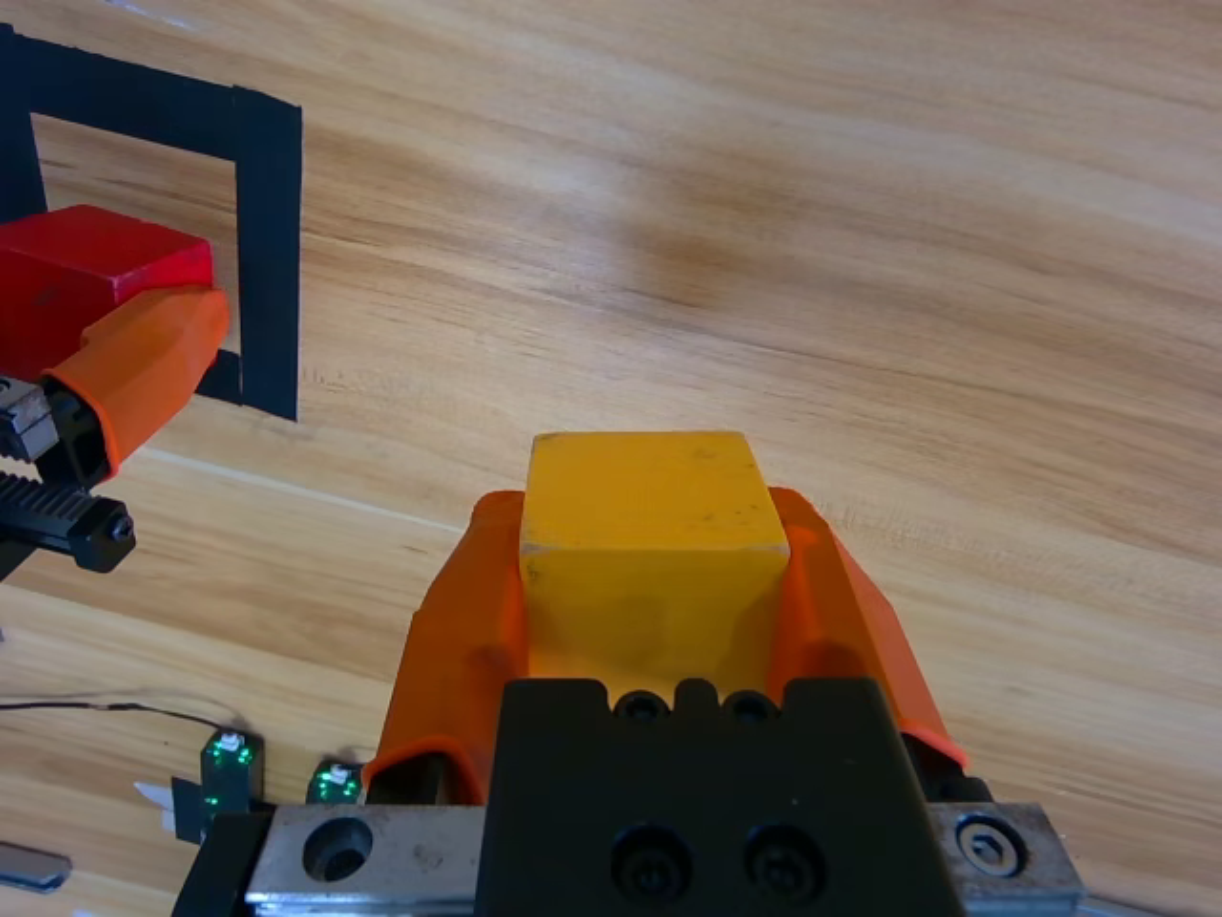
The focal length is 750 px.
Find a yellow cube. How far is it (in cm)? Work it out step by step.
Pixel: (655, 549)
Edges: (522, 568), (785, 564)
Size in the image = √((785 − 522)² + (568 − 564)²) = 263 px
Actual size ≈ 4.2 cm
Distance from the camera = focal length × actual size ÷ size in the image = 750 × 4.2 ÷ 263 = 12.0 cm
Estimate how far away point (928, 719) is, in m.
0.092
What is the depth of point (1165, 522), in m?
0.241
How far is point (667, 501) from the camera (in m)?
0.128
